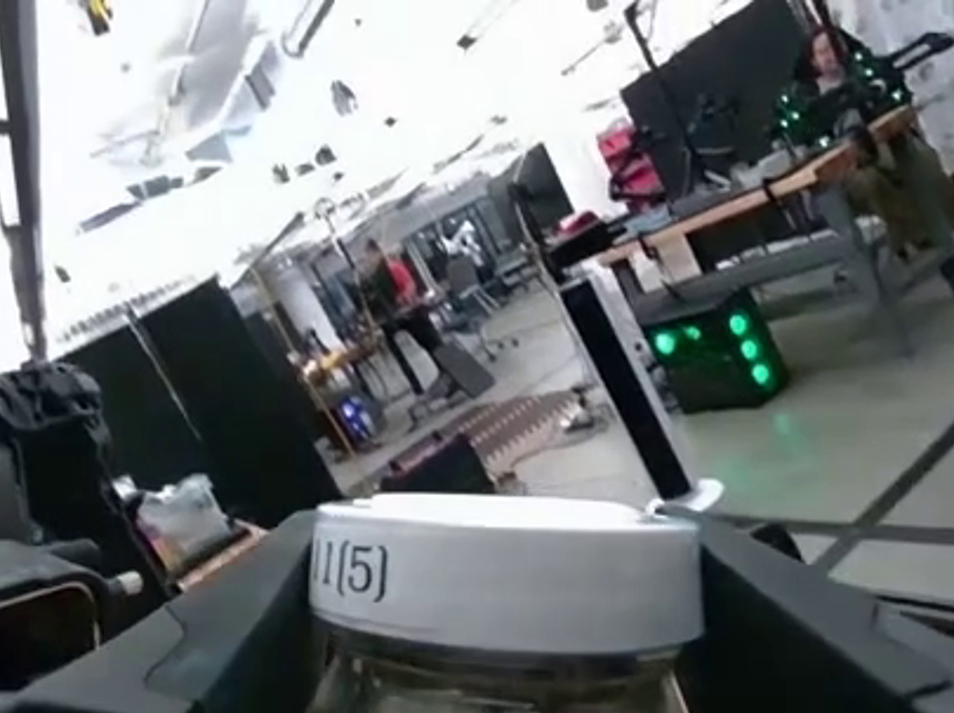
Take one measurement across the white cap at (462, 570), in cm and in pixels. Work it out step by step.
Real span ≈ 4.3 cm
Edges: (311, 561), (699, 586)
Span in pixels = √((699 - 311)² + (586 - 561)²) = 389 px
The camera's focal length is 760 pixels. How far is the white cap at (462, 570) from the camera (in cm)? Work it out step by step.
Distance from the camera = focal length × real span / span in pixels = 760 × 4.3 / 389 = 8.4 cm
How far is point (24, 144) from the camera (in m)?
3.56
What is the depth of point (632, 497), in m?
3.41
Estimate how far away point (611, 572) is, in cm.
7.8
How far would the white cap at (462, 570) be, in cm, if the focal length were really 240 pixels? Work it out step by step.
Distance from the camera = focal length × real span / span in pixels = 240 × 4.3 / 389 = 2.7 cm
